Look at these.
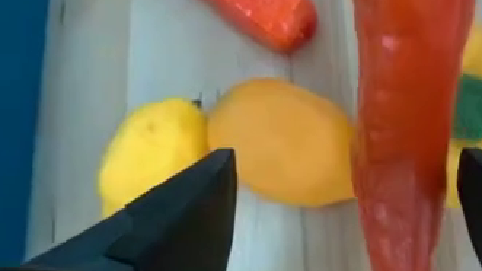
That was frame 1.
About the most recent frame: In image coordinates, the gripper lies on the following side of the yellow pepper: right.
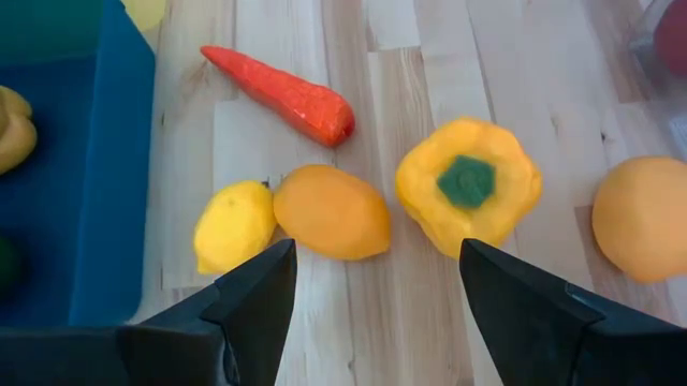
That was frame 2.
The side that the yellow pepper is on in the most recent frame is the right.
